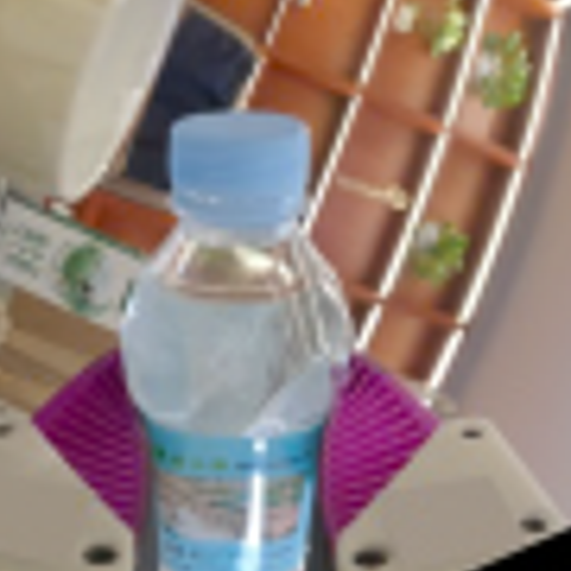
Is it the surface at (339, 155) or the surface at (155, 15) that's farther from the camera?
the surface at (339, 155)
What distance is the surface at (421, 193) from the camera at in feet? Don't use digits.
nine feet
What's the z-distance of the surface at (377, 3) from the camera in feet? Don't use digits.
eight feet
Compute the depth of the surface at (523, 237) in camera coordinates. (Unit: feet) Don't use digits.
nine feet
